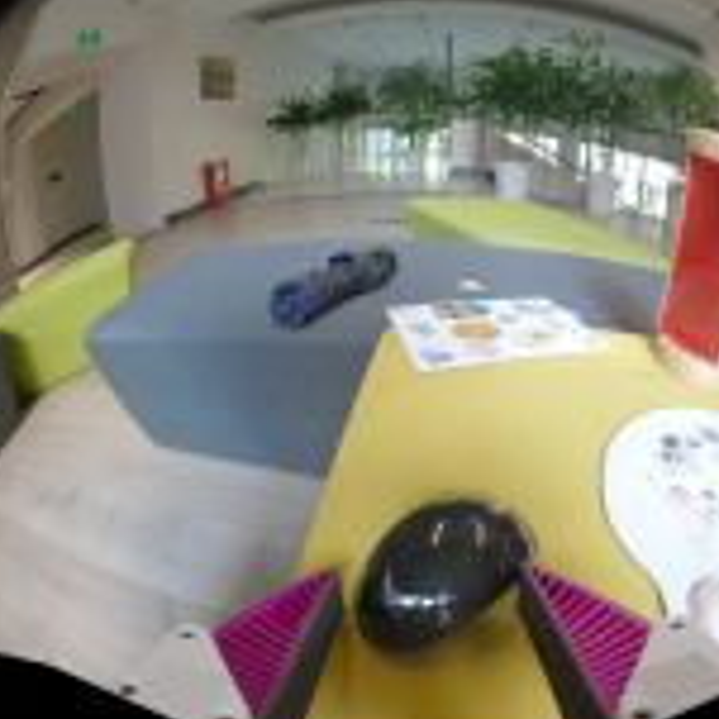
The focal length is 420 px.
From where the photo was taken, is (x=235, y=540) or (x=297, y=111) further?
(x=297, y=111)

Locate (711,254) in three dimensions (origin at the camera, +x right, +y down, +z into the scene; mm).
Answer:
(315, -111, 271)

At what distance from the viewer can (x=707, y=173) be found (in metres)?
0.245

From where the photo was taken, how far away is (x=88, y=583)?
2.001 ft

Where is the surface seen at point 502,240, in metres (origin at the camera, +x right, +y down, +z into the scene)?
(0.320, -0.284, 0.901)

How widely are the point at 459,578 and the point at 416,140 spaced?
6242 mm

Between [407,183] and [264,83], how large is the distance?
3.015 m

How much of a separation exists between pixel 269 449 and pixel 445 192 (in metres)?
4.000

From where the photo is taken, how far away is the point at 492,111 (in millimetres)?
3145

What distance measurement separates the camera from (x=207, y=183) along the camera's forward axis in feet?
15.511

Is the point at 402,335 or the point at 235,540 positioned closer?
the point at 402,335

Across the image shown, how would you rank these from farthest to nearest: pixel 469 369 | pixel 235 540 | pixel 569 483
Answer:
pixel 235 540 → pixel 469 369 → pixel 569 483

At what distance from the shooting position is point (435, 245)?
872 millimetres

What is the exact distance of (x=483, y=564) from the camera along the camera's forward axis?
0.512 feet

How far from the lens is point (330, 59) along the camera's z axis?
6000 mm

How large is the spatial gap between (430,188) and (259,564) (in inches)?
176.98

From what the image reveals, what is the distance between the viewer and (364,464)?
0.278m

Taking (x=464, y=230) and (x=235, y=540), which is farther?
(x=464, y=230)

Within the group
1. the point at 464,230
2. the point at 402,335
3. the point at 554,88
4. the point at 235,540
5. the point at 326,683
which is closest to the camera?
the point at 326,683

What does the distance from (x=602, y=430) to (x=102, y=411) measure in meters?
1.324

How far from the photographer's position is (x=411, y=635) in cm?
14.5

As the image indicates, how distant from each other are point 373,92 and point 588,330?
652.3 cm

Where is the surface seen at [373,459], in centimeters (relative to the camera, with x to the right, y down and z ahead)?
(0.9, 6.8, 28.1)
